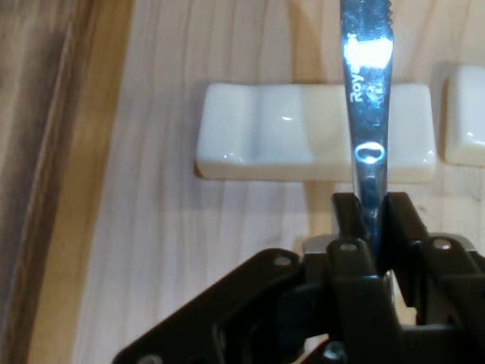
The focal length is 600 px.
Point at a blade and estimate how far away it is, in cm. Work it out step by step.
Location: (366, 15)
Endpoints: (343, 69), (390, 67)
Size in pixels = √((390 − 343)² + (69 − 67)²) = 47 px
Real size ≈ 1.3 cm
Distance = focal length × real size / size in pixels = 600 × 1.3 / 47 = 16.6 cm
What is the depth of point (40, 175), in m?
0.179
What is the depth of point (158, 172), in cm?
29.2
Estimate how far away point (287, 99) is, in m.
0.280
